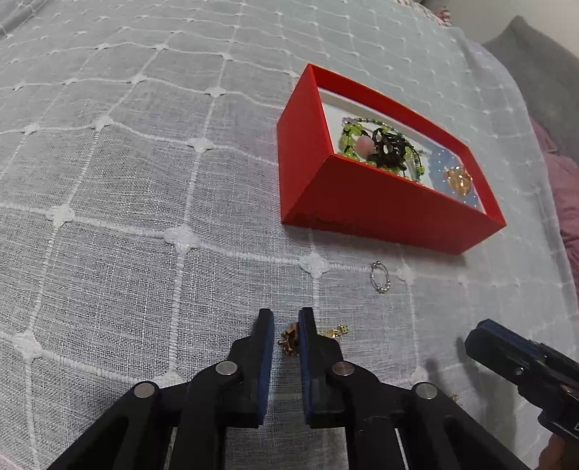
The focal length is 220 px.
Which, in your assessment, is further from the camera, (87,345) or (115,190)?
(115,190)

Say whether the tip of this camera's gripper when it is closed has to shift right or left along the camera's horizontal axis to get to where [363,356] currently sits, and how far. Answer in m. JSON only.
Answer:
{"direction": "right", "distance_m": 0.041}

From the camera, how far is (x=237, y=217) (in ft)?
0.46

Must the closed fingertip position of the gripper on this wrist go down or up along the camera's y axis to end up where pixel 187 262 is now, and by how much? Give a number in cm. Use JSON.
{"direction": "up", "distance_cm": 2.5}

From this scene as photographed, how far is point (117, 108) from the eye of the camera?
144 mm

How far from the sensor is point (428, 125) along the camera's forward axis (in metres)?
0.19

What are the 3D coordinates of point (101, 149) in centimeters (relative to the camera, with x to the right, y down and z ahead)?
(-11.7, -5.7, 12.6)

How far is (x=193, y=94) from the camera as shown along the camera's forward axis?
0.18 m

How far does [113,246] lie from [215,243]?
53 millimetres

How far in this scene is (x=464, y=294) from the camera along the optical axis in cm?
18.8

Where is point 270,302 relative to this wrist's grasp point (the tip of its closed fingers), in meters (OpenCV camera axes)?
(-0.010, -0.005, -0.003)

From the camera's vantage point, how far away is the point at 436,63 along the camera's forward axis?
0.46 meters

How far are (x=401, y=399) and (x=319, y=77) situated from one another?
181mm

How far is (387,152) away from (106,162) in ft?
0.56

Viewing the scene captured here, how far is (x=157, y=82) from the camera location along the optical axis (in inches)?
6.72

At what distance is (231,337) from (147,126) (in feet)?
0.47

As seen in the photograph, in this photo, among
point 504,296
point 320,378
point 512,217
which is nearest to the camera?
point 320,378

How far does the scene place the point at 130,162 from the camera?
0.13m

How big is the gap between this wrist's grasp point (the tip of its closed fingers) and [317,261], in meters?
0.03

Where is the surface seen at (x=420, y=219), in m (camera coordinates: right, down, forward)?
(0.083, -0.014, 0.154)

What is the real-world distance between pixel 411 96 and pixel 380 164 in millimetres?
352

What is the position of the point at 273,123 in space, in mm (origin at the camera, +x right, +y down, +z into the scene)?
(-13, -92, 191)

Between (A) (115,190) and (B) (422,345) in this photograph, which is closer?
(A) (115,190)

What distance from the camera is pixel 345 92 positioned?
16.4cm

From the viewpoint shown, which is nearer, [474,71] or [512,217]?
[512,217]

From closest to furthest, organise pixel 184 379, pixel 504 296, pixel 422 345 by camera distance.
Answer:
pixel 184 379 < pixel 422 345 < pixel 504 296
